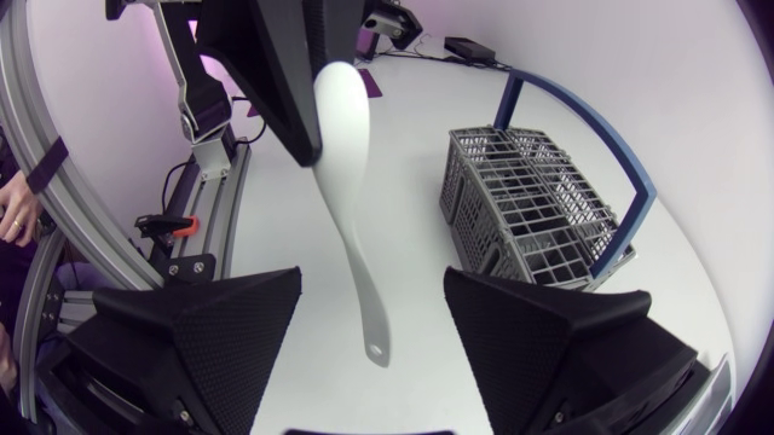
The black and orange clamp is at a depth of 298 millimetres.
